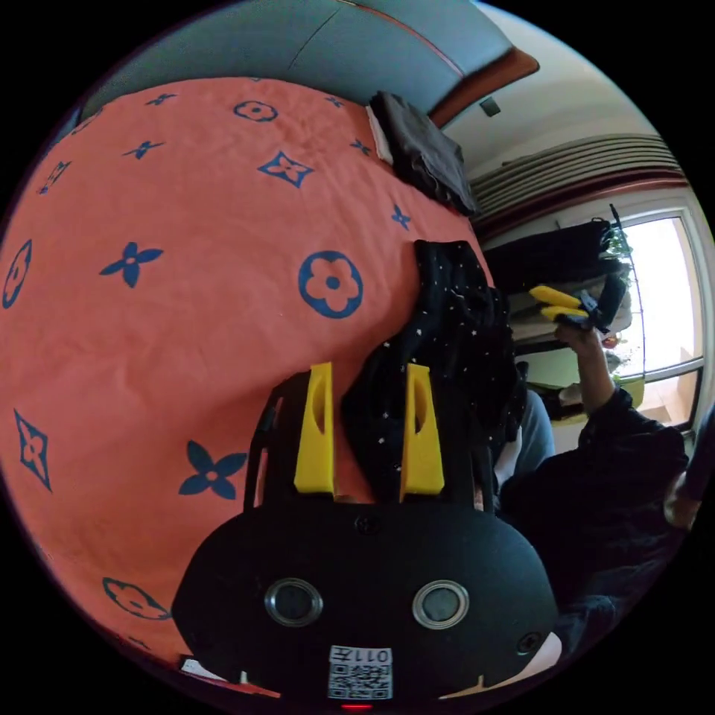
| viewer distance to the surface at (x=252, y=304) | 0.17 metres |
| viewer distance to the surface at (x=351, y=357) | 0.22 metres |
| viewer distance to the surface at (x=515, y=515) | 0.40 metres |
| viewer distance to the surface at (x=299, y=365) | 0.19 metres |
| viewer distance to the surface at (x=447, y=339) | 0.31 metres |
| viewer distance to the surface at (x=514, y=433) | 0.42 metres |
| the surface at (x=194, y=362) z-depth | 0.13 metres |
